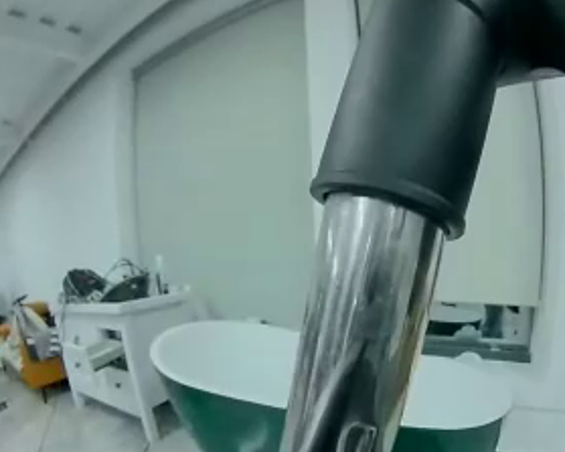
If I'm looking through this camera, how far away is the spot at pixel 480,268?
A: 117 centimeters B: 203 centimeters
A
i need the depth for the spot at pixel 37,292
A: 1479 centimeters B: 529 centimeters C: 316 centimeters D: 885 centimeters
C
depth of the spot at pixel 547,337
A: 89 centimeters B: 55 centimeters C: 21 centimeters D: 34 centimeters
A
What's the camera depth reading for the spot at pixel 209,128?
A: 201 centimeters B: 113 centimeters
A
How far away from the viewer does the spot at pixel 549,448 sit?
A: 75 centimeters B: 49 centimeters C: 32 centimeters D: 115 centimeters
A
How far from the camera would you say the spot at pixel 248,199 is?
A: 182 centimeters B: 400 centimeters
A
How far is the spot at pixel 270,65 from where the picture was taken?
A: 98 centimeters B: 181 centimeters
B
